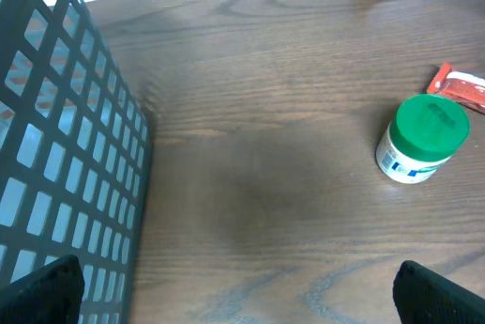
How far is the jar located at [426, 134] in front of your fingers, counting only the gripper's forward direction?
20.2 centimetres

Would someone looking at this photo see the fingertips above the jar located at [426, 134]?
No

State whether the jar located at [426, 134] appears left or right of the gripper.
Right

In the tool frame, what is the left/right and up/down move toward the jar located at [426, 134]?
17.3 centimetres to the right, 2.4 centimetres down

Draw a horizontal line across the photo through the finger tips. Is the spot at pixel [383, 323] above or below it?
Below

